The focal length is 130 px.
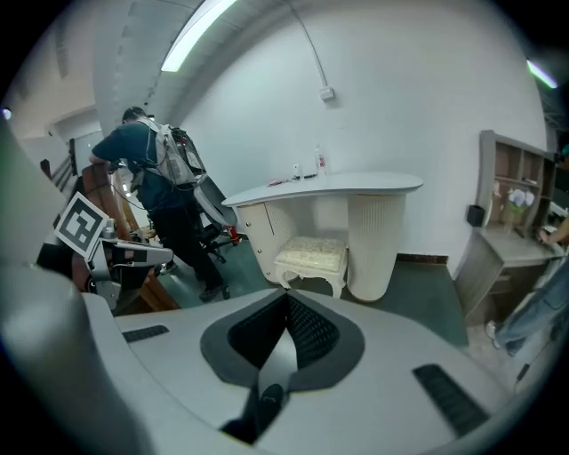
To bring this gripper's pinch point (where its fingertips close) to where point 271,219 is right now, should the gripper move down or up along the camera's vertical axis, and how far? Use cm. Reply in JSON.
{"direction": "up", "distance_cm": 8.7}

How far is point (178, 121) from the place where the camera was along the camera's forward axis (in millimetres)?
1642

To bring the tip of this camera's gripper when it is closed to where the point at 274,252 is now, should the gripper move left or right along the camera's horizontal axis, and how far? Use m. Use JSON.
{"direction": "left", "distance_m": 0.071}

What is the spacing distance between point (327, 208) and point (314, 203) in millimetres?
118

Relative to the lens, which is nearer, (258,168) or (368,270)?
(368,270)

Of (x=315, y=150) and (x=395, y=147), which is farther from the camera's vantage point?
(x=315, y=150)

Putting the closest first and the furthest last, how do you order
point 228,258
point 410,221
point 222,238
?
point 410,221 < point 228,258 < point 222,238

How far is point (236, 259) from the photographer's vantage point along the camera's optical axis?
1.544 meters

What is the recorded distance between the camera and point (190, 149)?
0.736 meters

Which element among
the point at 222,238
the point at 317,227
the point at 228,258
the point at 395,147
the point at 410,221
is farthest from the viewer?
the point at 222,238

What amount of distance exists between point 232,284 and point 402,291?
137.9cm

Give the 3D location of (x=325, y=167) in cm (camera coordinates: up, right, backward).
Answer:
(41.6, 28.8, -89.7)

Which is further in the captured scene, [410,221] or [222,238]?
[222,238]

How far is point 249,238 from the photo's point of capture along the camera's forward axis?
915mm

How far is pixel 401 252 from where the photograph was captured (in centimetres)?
88.3

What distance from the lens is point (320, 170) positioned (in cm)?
87.5

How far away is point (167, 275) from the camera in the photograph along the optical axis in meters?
1.522

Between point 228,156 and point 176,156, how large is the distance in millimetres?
868

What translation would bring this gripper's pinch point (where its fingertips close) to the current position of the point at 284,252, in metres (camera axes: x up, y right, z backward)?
(-0.098, 0.003, -0.623)

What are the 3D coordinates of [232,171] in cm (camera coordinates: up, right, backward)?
(62.4, -60.8, -141.6)

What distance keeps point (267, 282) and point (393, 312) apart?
3.158 ft

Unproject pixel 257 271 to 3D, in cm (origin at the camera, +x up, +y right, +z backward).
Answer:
(-45.0, -27.6, -125.9)

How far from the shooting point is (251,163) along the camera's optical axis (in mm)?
1235

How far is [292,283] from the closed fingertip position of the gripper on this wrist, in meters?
1.003

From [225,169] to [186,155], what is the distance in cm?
83.9

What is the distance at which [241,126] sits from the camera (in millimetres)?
1112

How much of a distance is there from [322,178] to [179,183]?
87.5 cm
